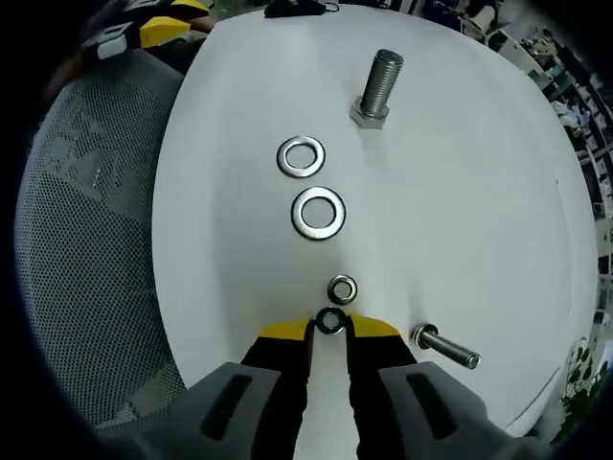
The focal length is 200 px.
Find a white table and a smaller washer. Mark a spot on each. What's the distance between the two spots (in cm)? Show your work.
White table: pixel (460, 192), depth ≈ 14.0 cm
Smaller washer: pixel (342, 288), depth ≈ 12.5 cm
Offset across the image ≈ 12.6 cm
Depth offset = 14.0 - 12.5 = 1.5 cm
Total distance = √(offset across the image² + depth offset²) = √(12.6² + 1.5²) = 12.7 cm
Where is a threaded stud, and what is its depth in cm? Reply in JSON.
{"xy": [377, 86], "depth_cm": 11.0}
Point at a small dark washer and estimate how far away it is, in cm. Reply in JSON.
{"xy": [331, 321], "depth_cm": 12.1}
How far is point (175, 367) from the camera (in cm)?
11.5
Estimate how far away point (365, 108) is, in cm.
13.5
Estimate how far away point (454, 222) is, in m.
0.14
